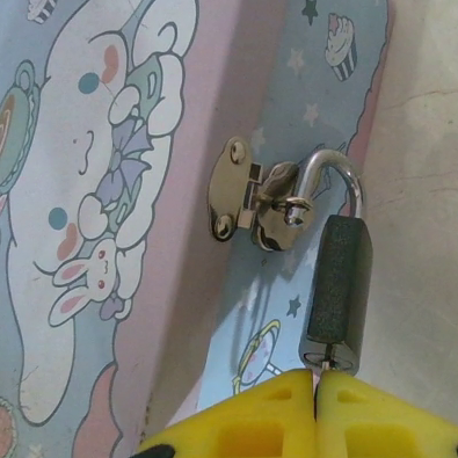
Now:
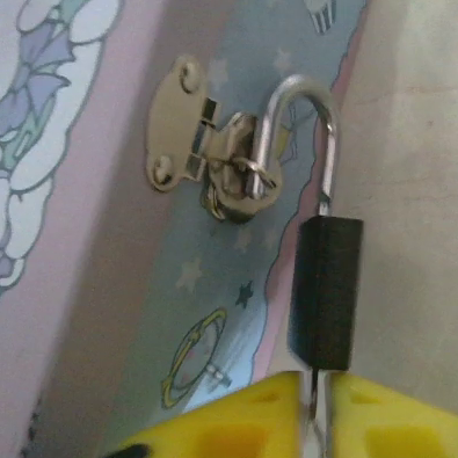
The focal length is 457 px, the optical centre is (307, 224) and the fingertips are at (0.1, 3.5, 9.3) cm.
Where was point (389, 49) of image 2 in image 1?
[411, 58]
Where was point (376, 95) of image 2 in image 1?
[402, 100]
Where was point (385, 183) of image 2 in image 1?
[413, 178]
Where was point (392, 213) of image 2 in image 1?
[421, 204]
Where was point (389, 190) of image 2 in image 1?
[417, 184]
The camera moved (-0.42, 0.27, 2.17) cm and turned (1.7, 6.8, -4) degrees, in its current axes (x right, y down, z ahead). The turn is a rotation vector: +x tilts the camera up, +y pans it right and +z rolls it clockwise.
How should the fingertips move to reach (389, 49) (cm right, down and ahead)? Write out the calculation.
In image 1: (411, 58)
Lens distortion: small
Without the rotation = (411, 58) rotated by (-1.7, -6.8, 4) degrees = (365, 82)
Shift in y = 82 − 49 = 33 px
Pixels from centre = 82 − 224 = -142 px
Depth = (focal length × move down − pixels from centre × move ahead) ÷ shift = (457 × 0.27 − (-142) × 2.17) ÷ 33 = (123.39 − (-308.14)) ÷ 33 = 431.53 ÷ 33 = 13.1 cm
Right of the camera = (x − centre x) × depth ÷ focal length = (389 − 307) × 13.1 ÷ 457 = 2.4 cm
Down from the camera = (y − centre y) × depth ÷ focal length = (49 − 224) × 13.1 ÷ 457 = -5.0 cm
From the fingertips = (right, down, depth) − fingertips = (2.4, -5.0, 13.1) − (0.1, 3.5, 9.3) = (2.3, -8.5, 3.8) cm
Between the fingers? no
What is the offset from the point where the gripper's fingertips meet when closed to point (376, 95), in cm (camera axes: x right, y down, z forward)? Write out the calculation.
In image 1: (402, 100)
Lens distortion: small
Without the rotation = (402, 100) rotated by (-1.7, -6.8, 4) degrees = (354, 121)
Shift in y = 121 − 95 = 26 px
Pixels from centre = 121 − 224 = -103 px
Depth = (focal length × move down − pixels from centre × move ahead) ÷ shift = (457 × 0.27 − (-103) × 2.17) ÷ 26 = (123.39 − (-223.51)) ÷ 26 = 346.9 ÷ 26 = 13.3 cm
Right of the camera = (x − centre x) × depth ÷ focal length = (376 − 307) × 13.3 ÷ 457 = 2.0 cm
Down from the camera = (y − centre y) × depth ÷ focal length = (95 − 224) × 13.3 ÷ 457 = -3.8 cm
From the fingertips = (right, down, depth) − fingertips = (2.0, -3.8, 13.3) − (0.1, 3.5, 9.3) = (1.9, -7.3, 4.0) cm
Between the fingers? no
